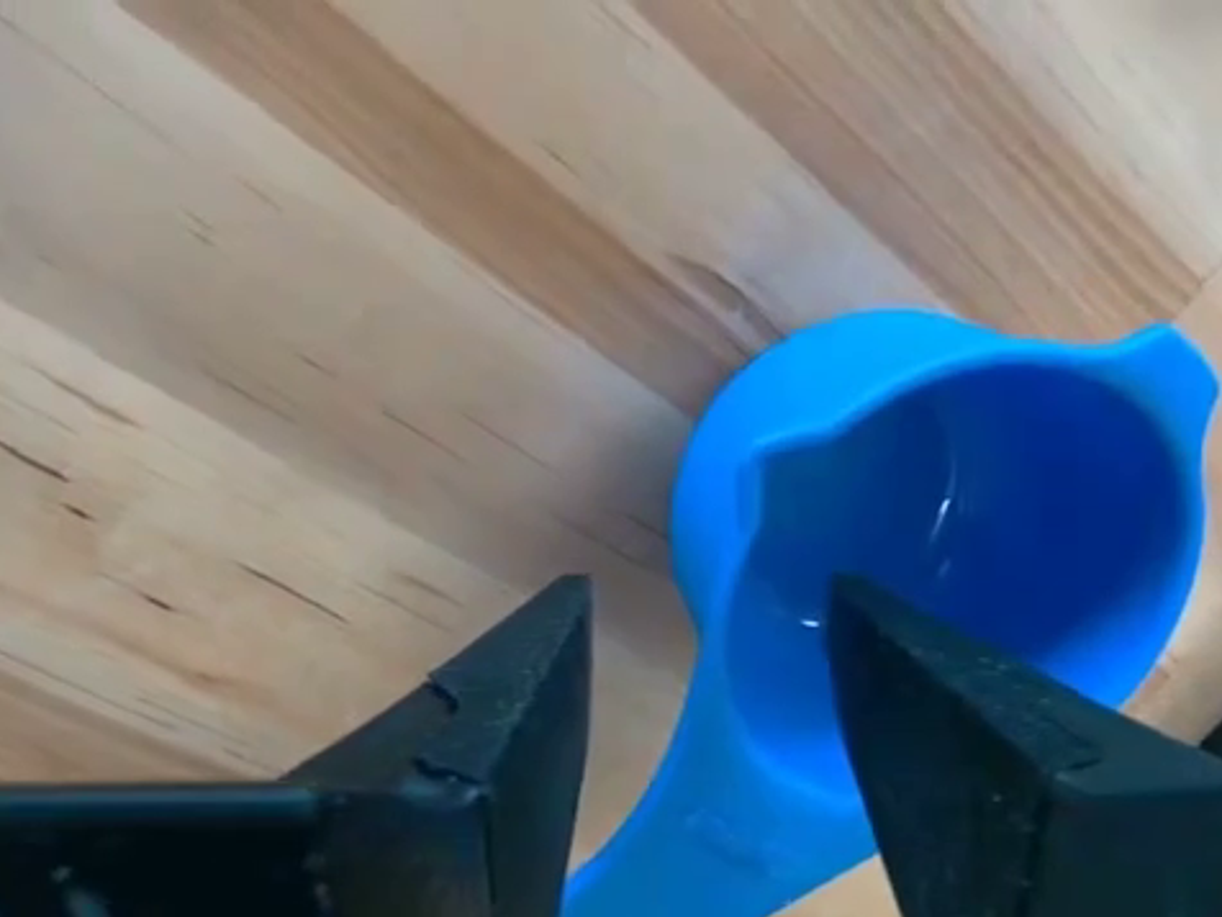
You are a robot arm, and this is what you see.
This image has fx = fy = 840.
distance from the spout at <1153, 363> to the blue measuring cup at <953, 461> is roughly 5 cm
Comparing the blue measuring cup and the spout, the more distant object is the blue measuring cup.
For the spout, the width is 1 cm.
